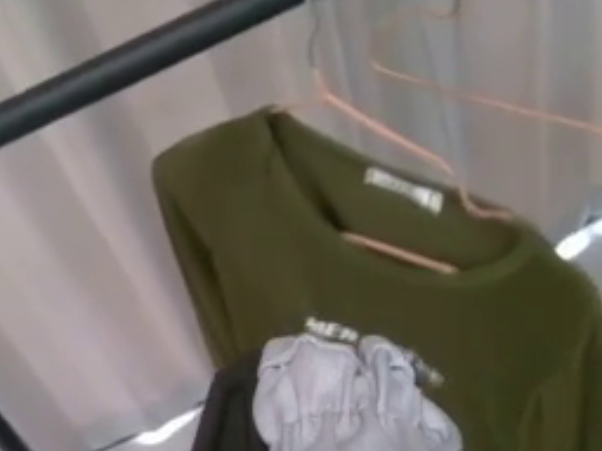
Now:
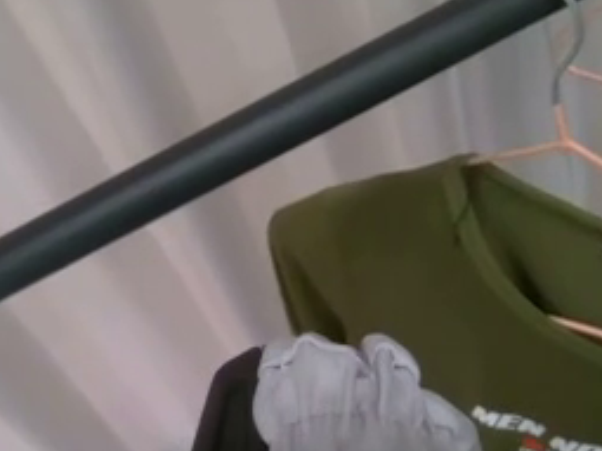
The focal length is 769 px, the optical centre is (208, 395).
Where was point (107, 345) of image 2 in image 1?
[48, 315]
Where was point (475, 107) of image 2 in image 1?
[371, 114]
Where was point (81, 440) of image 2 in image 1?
[23, 403]
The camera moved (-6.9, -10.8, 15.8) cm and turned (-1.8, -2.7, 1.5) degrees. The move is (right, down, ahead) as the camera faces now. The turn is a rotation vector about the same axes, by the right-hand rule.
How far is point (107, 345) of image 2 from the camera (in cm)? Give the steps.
Same point in image 1: (48, 315)
Lens distortion: small
Without the rotation = (48, 315) rotated by (1.8, 2.7, -1.5) degrees = (83, 295)
Parallax in y = 295 - 345 = -50 px
Pixels from centre = 295 - 395 = -100 px
Depth = (focal length · move down - pixels from centre · move ahead) / parallax = (769 · (-10.8) - (-100) · 15.8) / (-50) = (-8305.2 - (-1580)) / (-50) = -6725.2 / (-50) = 134.5 cm
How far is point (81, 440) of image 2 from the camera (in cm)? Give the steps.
Same point in image 1: (23, 403)
Lens distortion: small
Without the rotation = (23, 403) rotated by (1.8, 2.7, -1.5) degrees = (61, 383)
Parallax in y = 383 - 440 = -57 px
Pixels from centre = 383 - 395 = -12 px
Depth = (focal length · move down - pixels from centre · move ahead) / parallax = (769 · (-10.8) - (-12) · 15.8) / (-57) = (-8305.2 - (-189.6)) / (-57) = -8115.6 / (-57) = 142.4 cm
